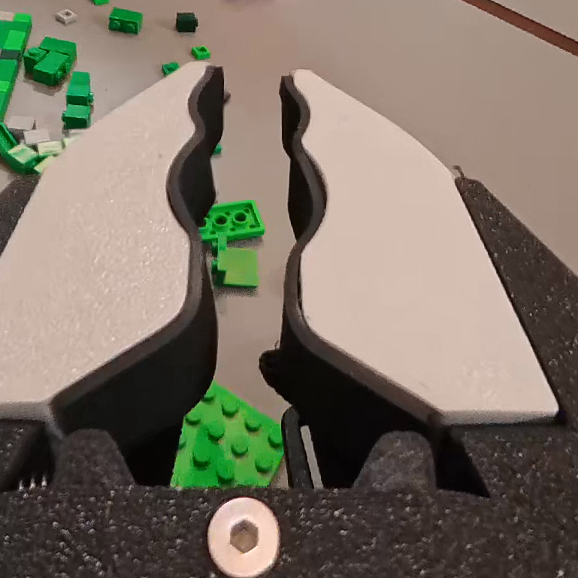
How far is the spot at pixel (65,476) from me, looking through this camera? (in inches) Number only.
2.5
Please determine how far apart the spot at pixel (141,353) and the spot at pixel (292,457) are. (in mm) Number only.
133
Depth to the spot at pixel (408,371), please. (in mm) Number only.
73
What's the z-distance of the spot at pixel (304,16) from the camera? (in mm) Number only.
338
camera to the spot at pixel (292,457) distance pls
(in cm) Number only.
19.8
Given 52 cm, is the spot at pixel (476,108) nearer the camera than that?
yes
